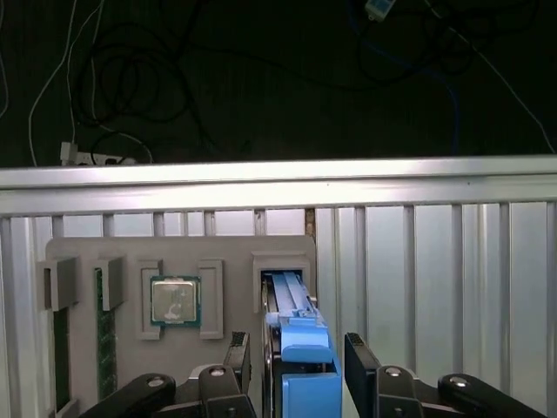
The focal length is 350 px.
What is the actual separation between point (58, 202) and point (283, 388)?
0.796ft

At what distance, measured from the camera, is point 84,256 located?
10.28 inches

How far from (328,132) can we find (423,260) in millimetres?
877

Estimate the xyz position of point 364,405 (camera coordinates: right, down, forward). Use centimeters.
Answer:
(2.8, 6.3, 11.2)

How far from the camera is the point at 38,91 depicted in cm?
108.4

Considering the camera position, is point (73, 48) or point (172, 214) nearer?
point (172, 214)

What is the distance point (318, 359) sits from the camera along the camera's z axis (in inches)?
4.61

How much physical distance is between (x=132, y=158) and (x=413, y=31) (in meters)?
0.989

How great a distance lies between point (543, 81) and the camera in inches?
44.27

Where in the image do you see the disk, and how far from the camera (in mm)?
[291, 300], 178 mm

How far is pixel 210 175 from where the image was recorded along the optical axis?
0.270 m

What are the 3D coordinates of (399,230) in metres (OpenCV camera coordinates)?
(0.097, 0.013, 0.277)

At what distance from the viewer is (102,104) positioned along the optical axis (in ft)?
3.557

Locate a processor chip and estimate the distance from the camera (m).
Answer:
[175, 301], 0.252 m

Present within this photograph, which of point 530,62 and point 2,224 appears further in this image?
point 530,62

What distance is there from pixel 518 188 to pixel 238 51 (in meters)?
0.997

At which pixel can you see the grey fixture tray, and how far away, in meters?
(123, 252), 0.262 meters

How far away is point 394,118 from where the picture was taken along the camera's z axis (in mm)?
1110

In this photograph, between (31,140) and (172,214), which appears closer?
(172,214)

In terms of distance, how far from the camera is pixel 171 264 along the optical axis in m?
0.262
